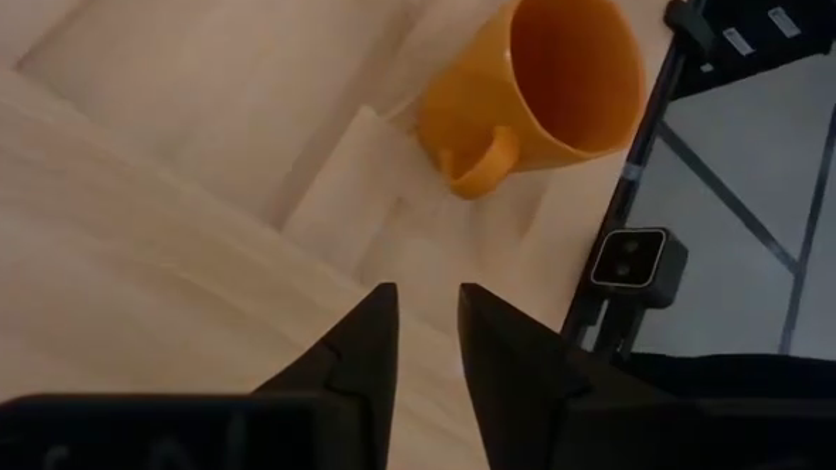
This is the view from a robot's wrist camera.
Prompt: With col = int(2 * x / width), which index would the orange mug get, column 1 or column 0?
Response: column 1

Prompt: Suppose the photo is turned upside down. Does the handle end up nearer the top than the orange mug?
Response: yes

